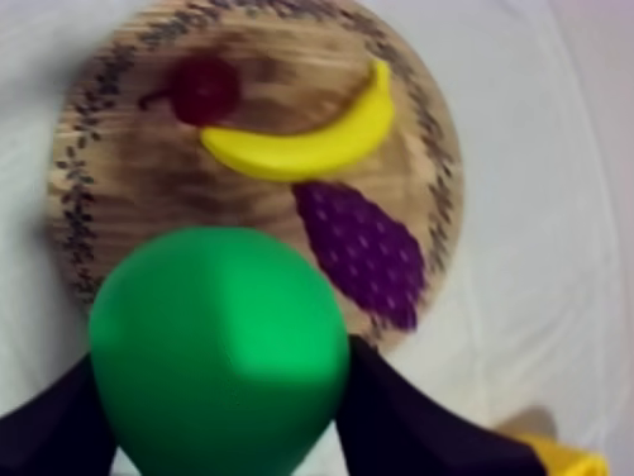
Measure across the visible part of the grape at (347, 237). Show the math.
True size ≈ 11.3 cm
Edge pixels: (294, 192), (420, 298)
Size in pixels = √((420 - 294)² + (298 - 192)²) = 165 px
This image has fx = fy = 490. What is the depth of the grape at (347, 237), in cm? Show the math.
Depth = focal length × true size / size in pixels = 490 × 11.3 / 165 = 33.6 cm
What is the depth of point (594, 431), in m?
0.462
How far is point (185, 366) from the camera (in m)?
0.094
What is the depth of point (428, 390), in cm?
38.7
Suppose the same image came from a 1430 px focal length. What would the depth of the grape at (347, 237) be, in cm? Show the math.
Depth = focal length × true size / size in pixels = 1430 × 11.3 / 165 = 97.9 cm
